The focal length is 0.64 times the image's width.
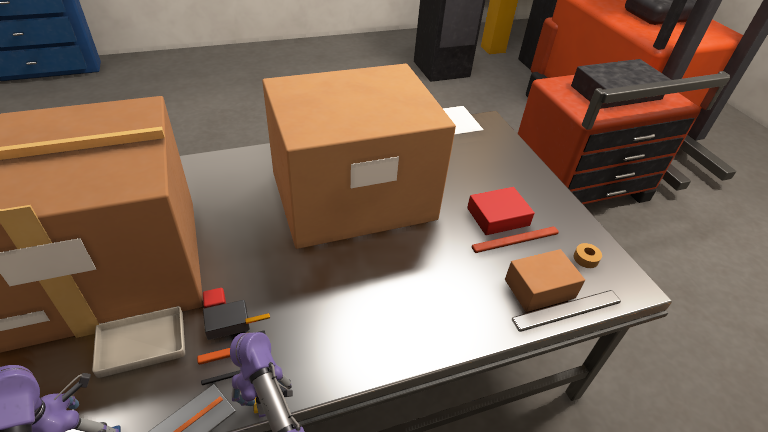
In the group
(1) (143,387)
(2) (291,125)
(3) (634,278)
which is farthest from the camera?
(3) (634,278)

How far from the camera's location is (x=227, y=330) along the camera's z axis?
64.15 inches

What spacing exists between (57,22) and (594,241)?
445.8cm

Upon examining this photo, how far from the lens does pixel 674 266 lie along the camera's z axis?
3178mm

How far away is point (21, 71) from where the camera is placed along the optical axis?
4.249m

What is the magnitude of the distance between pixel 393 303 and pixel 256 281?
512mm

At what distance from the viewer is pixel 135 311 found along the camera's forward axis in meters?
1.628

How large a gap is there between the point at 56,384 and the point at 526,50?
4863 millimetres

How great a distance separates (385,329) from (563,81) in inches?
92.10

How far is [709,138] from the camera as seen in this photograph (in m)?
4.325

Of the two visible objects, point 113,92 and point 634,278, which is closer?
point 634,278

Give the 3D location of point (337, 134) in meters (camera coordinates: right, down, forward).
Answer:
(-0.160, -0.281, 1.703)

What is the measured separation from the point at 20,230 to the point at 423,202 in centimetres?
132.5

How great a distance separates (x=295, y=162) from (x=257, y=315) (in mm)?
547

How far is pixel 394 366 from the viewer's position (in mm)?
1605

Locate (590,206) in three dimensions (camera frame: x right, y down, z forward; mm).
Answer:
(1488, -68, 3561)

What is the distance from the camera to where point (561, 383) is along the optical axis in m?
2.254

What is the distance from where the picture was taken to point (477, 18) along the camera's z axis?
14.590ft

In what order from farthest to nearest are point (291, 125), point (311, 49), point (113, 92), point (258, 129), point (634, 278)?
1. point (311, 49)
2. point (113, 92)
3. point (258, 129)
4. point (634, 278)
5. point (291, 125)

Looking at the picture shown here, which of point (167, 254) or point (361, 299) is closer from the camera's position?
point (167, 254)

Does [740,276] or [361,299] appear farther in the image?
[740,276]

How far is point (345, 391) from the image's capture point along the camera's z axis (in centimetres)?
153.3

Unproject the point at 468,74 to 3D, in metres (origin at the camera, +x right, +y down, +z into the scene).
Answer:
(0.830, -1.390, 4.853)
